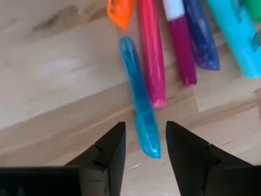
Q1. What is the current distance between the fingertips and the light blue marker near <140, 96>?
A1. 24 mm

